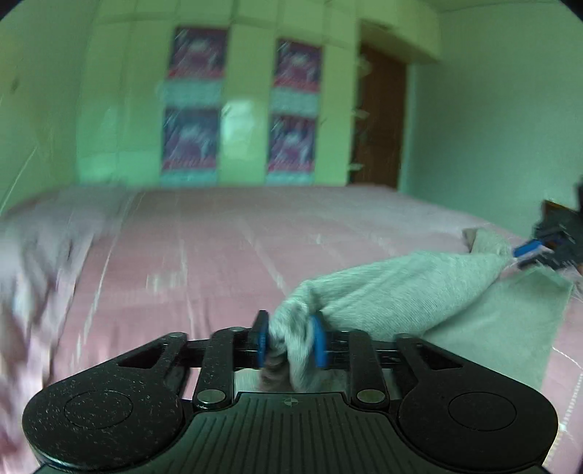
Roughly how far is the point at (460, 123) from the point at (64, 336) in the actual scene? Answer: Approx. 3.33 m.
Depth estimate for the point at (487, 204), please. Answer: Approx. 2.23 m.
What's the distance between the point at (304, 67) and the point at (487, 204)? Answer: Approx. 2.14 m.
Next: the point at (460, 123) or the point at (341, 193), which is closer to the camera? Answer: The point at (341, 193).
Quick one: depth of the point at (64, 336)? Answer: Approx. 0.24 m.
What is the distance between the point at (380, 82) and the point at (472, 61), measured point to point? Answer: Approx. 1.16 m.
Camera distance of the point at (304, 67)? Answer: Approx. 1.72 m.
